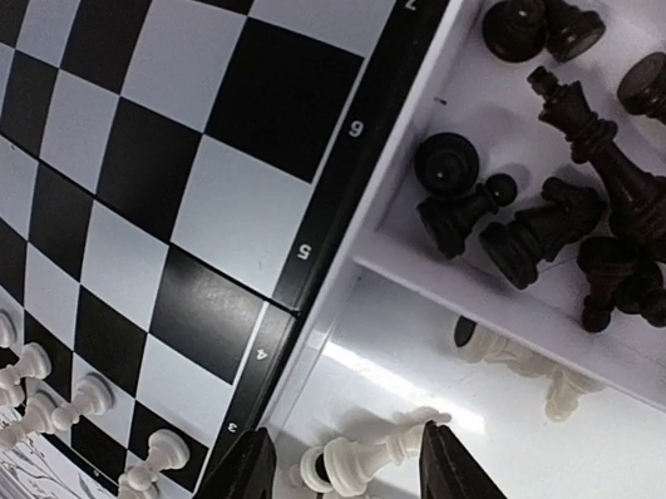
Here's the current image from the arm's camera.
closer one (the spot at (x=260, y=227), the spot at (x=464, y=460)) = the spot at (x=464, y=460)
less depth (the spot at (x=498, y=371) vs the spot at (x=396, y=18)) = the spot at (x=396, y=18)
the spot at (x=161, y=157) / the spot at (x=260, y=227) distance = 3.4 centimeters
the spot at (x=597, y=364) depth = 8.2 centimeters
the spot at (x=161, y=157) depth estimate = 10.7 centimeters
point-to-point distance the spot at (x=464, y=460)–the spot at (x=14, y=381) = 16.8 centimeters
lens-to-spot at (x=14, y=381) distance = 13.6 centimeters
